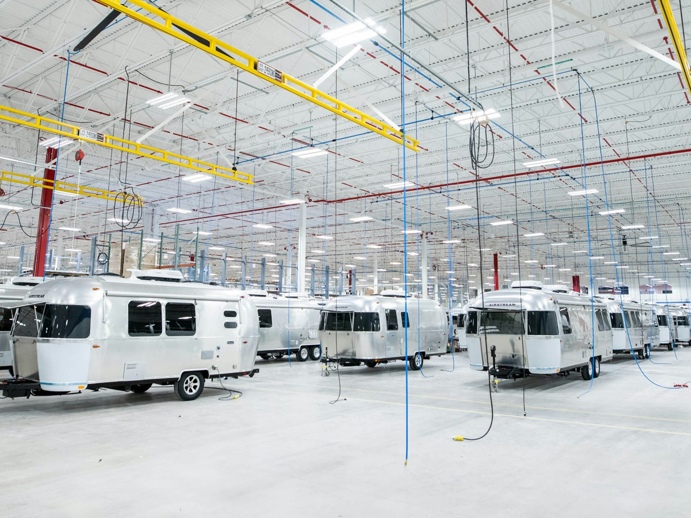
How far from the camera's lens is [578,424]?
26.8ft

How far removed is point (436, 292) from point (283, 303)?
68.5 feet

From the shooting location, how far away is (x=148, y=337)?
9810mm

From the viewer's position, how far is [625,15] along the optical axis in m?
10.8

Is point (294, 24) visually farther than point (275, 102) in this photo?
No

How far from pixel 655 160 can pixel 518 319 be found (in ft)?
40.8

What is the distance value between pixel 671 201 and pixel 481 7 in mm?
20111

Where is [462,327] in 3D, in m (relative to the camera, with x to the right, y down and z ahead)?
(6.27, 3.67, 26.45)

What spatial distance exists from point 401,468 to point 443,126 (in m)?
13.6

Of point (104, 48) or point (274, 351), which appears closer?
point (104, 48)

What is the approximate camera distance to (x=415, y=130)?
16782mm

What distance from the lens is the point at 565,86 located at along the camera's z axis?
14.3 m

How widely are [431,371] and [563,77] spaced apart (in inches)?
386

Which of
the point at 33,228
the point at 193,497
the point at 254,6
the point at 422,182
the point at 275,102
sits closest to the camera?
the point at 193,497

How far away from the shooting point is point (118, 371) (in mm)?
9331

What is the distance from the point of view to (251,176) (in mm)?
17587

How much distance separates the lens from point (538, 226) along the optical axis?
32.4m

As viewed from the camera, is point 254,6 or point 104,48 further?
point 104,48

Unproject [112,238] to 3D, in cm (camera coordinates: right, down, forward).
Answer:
(-1480, -127, 3120)

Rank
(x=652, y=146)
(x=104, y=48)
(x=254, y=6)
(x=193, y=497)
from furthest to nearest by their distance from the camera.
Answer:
(x=652, y=146), (x=104, y=48), (x=254, y=6), (x=193, y=497)

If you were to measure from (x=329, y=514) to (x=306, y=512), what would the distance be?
21cm

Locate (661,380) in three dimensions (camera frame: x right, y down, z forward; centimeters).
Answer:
(911, 350, 1427)

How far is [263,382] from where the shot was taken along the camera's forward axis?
13.4 meters
